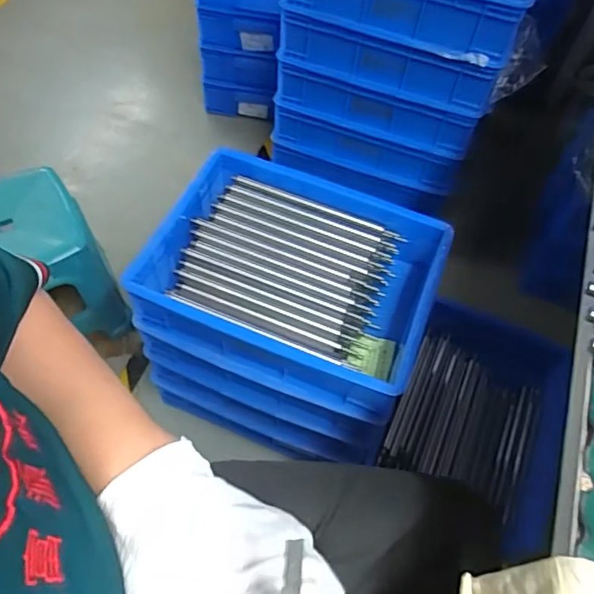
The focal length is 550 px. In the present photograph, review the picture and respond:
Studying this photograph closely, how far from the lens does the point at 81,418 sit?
0.919 ft

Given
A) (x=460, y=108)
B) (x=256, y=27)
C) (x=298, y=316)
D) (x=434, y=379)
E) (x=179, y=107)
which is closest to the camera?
(x=298, y=316)

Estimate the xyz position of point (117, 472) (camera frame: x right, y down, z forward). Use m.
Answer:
(-0.085, 0.083, 0.260)

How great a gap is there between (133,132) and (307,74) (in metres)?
0.65

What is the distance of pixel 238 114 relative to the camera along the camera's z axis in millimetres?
1494

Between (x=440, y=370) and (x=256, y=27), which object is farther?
(x=256, y=27)

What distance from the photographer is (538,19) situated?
4.073 ft

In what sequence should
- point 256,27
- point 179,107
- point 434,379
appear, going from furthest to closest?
point 179,107 > point 256,27 > point 434,379

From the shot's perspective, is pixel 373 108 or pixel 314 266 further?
pixel 373 108

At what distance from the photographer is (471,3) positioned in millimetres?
804

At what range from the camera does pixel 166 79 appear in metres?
1.63

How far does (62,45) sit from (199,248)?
1.28 m

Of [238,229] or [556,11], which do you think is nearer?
[238,229]

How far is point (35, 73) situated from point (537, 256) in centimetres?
146.3

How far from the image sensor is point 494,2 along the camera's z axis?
79.3cm

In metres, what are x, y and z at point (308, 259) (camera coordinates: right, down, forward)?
(0.017, -0.058, 0.814)

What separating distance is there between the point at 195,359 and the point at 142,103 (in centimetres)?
99.1

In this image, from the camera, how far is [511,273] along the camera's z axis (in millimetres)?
1160

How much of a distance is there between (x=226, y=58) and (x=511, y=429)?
3.546 ft

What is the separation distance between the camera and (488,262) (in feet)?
3.90

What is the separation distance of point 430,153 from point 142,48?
45.63 inches

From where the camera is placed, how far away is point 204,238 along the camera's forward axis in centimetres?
81.9

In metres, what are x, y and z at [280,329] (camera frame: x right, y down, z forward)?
(-0.023, 0.044, 0.770)
